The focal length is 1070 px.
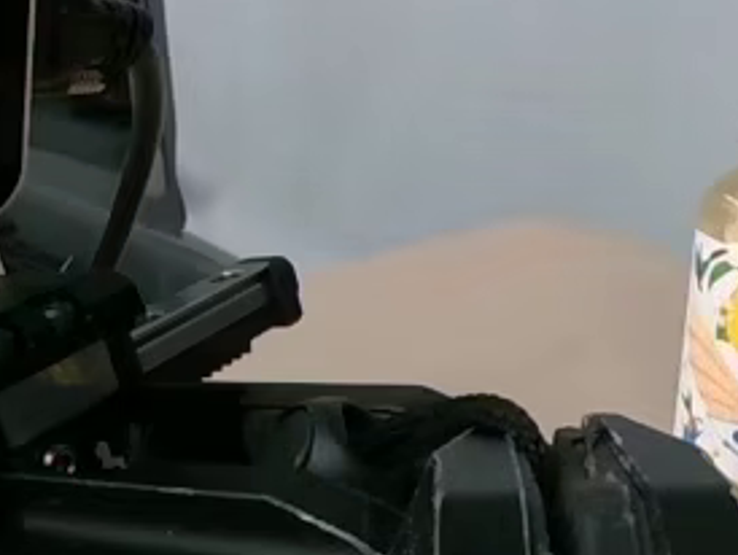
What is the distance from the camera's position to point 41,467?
140 millimetres

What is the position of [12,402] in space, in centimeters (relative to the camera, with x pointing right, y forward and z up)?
(-4.7, 14.2, -1.7)

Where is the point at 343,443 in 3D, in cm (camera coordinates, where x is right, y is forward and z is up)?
(-0.3, 13.2, -2.1)

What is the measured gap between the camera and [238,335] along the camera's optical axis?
0.184m

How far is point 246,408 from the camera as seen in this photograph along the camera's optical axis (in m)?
0.150

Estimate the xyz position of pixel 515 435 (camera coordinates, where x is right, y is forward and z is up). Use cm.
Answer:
(1.2, 8.7, -1.3)

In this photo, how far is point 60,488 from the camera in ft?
0.426

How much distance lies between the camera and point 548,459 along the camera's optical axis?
0.088 metres

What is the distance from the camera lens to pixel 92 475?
0.436 ft

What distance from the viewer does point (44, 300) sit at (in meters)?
0.152

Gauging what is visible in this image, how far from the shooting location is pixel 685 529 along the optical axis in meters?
0.070

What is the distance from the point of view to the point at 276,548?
0.363 feet
